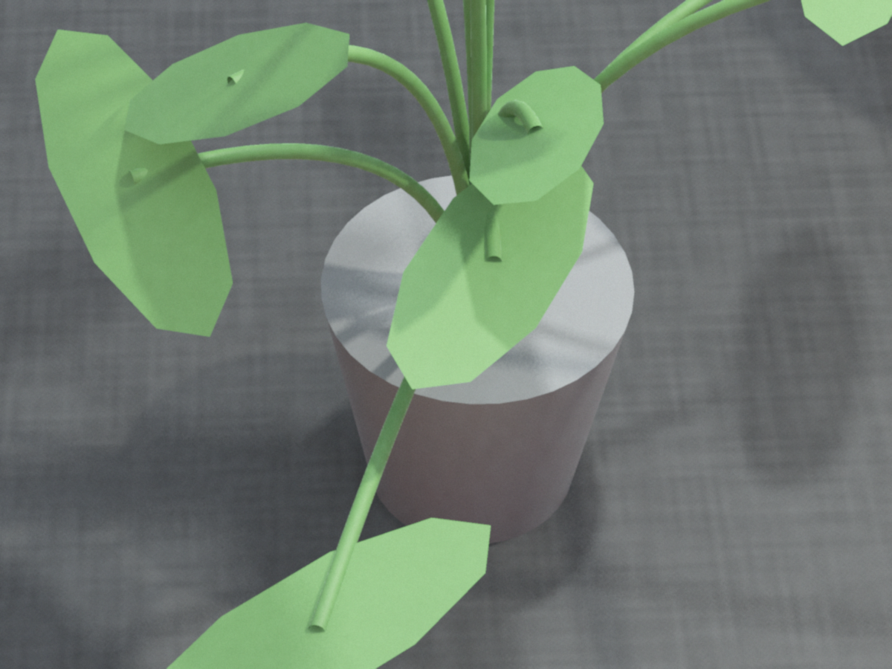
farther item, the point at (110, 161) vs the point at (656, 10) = point at (656, 10)
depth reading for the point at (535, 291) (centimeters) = 67.4
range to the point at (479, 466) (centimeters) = 77.8
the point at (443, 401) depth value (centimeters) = 75.0
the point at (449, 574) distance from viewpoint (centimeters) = 64.4
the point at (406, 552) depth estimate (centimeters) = 64.9
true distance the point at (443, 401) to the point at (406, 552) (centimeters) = 10.6
